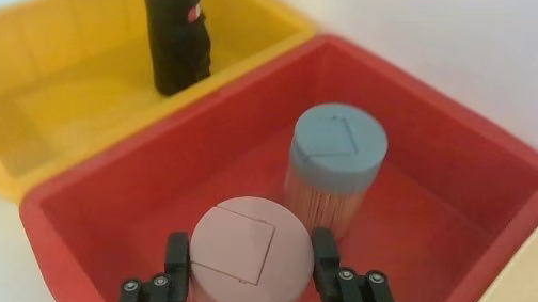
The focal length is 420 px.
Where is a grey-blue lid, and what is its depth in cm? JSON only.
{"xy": [338, 148], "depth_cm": 21.9}
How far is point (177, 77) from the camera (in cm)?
34.2
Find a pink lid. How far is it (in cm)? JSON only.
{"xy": [250, 248], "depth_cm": 17.5}
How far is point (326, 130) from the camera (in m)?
0.227
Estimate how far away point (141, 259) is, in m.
0.260
